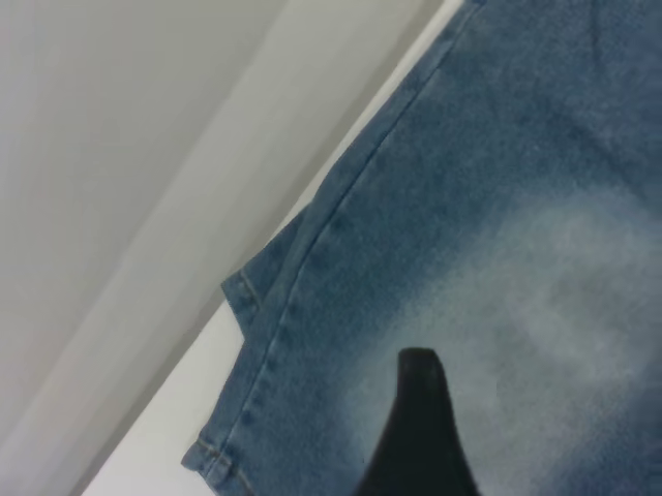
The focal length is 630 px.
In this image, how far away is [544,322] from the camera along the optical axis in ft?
0.929

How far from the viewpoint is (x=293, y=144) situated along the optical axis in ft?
1.150

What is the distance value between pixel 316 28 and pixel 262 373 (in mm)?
188

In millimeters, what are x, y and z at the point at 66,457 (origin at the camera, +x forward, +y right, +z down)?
(412, -174, 131)

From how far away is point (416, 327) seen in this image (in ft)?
0.990

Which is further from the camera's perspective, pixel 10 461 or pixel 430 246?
pixel 10 461

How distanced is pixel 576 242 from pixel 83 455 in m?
0.324

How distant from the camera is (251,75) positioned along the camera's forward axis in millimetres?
352

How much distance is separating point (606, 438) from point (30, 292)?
31.7 cm

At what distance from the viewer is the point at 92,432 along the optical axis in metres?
0.405

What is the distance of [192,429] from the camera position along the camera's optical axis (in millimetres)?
370

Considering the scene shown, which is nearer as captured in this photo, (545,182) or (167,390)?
(545,182)

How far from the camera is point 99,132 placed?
34.7 centimetres

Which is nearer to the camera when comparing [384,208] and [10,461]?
[384,208]

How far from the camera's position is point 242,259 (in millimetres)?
362

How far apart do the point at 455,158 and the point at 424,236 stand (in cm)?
3.8

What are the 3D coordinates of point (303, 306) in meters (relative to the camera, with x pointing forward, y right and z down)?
(0.325, -0.018, 0.027)

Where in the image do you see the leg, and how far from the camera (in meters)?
(495,259), 0.286 meters
